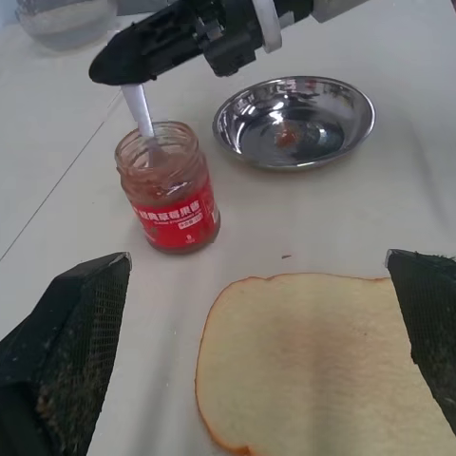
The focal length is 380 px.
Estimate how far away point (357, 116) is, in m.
0.328
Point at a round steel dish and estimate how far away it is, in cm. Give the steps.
Position in the image: (295, 123)
Edges: (213, 130), (375, 116)
Span in the image = sqrt((375 - 213)**2 + (130 - 116)**2) = 163 px
True span ~ 14.1 cm
Depth = focal length * true span / span in the image = 380 * 14.1 / 163 = 32.9 cm
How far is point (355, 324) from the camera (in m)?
0.215
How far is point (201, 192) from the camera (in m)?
0.250
